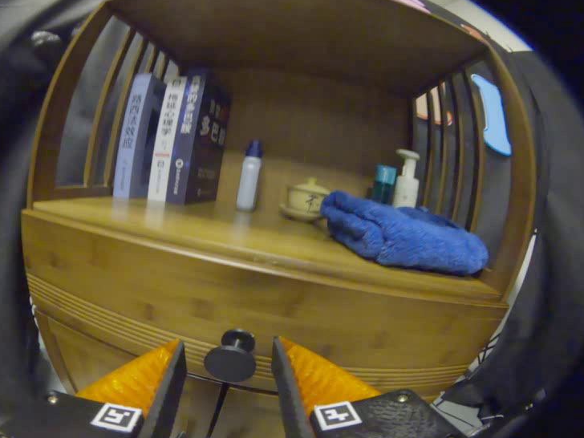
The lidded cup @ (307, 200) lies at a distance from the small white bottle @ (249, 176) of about 10.8cm.
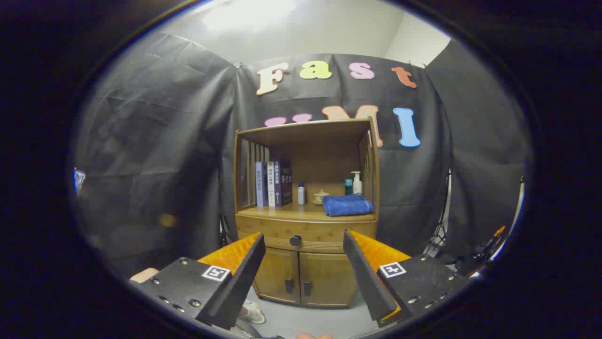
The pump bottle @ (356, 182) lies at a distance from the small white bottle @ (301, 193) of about 28.8cm.
